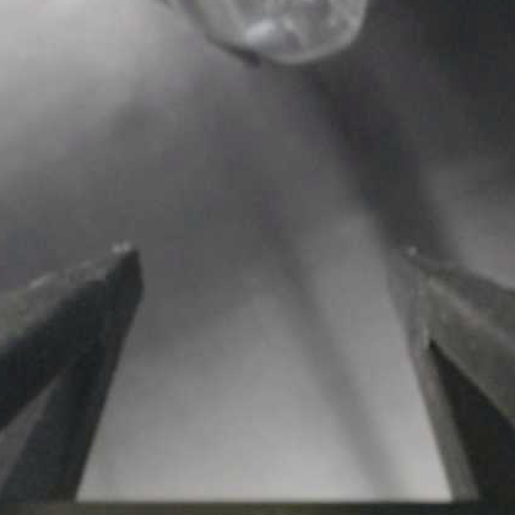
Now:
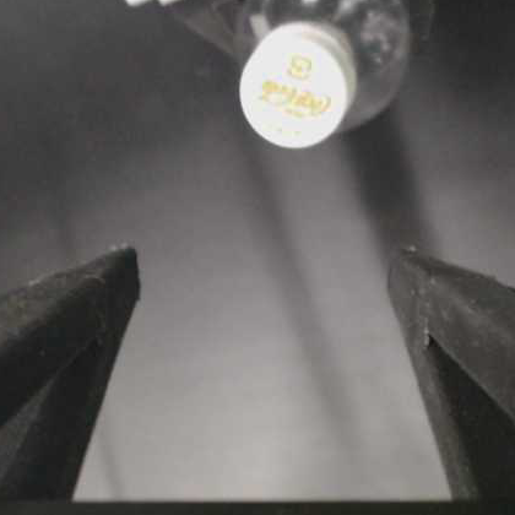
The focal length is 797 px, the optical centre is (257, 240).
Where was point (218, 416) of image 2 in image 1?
[242, 475]
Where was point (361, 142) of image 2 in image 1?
[351, 123]
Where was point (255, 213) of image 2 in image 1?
[253, 221]
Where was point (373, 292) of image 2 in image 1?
[391, 294]
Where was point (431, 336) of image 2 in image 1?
on the gripper
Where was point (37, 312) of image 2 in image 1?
on the gripper
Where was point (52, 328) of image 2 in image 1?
on the gripper
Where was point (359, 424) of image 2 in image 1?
[402, 466]
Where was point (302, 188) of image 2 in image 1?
[297, 184]
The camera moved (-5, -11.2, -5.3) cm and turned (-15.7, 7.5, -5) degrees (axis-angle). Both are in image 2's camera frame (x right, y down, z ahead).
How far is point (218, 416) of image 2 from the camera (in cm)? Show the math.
In image 1: (242, 475)
Lens distortion: small
With the camera's turn undone = (242, 475) rotated by (15.7, -7.5, 5) degrees = (128, 245)
Disparity in y = 245 - 416 = -171 px
Pixels from centre = 245 - 240 = 5 px
Depth = (focal length * move down - pixels from centre * move ahead) / disparity = (797 * (-11.2) - 5 * (-5.3)) / (-171) = (-8926.4 - (-26.5)) / (-171) = -8899.9 / (-171) = 52.0 cm
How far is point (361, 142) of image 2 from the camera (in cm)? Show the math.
In image 1: (351, 123)
Lens distortion: small
With the camera's turn undone = (351, 123) rotated by (15.7, -7.5, 5) degrees = (270, -109)
Disparity in y = -109 - 142 = -251 px
Pixels from centre = -109 - 240 = -349 px
Depth = (focal length * move down - pixels from centre * move ahead) / disparity = (797 * (-11.2) - (-349) * (-5.3)) / (-251) = (-8926.4 - 1849.7) / (-251) = -10776.1 / (-251) = 42.9 cm
